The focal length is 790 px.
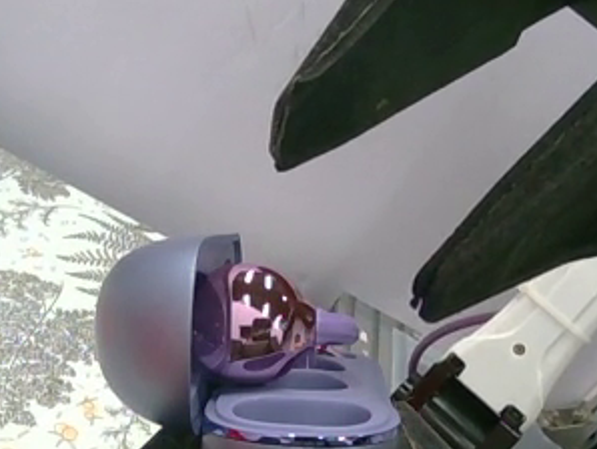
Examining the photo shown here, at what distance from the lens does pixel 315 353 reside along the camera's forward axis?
4.90 inches

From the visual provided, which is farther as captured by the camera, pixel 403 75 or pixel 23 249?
pixel 23 249

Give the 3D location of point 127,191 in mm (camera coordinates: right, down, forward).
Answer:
(-163, -30, 762)

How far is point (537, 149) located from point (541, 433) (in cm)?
74.3

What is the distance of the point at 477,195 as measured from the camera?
730mm

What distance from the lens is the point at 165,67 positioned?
0.711 metres

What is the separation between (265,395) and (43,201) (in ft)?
1.991

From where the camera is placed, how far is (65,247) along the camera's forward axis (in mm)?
638

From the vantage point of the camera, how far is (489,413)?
1.474 feet

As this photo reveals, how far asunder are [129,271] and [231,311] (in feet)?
0.051

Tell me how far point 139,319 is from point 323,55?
5.0 cm

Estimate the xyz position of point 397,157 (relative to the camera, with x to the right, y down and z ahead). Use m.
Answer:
(0.090, -0.059, 0.724)

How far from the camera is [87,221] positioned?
2.246 ft

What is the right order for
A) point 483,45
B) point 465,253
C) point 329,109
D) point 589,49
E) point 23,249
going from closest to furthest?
point 465,253, point 329,109, point 483,45, point 23,249, point 589,49

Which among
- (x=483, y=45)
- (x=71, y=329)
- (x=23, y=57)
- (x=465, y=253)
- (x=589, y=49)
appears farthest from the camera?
(x=23, y=57)

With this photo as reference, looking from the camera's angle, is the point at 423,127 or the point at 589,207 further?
the point at 423,127

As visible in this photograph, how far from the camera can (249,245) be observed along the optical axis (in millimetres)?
774

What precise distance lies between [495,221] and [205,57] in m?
0.623

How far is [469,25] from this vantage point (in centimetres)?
14.2

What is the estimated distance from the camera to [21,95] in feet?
2.409

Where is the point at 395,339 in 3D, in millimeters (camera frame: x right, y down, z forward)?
(97, 115, 775)

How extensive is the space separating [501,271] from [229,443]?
0.149ft

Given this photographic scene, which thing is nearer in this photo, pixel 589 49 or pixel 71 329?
pixel 71 329
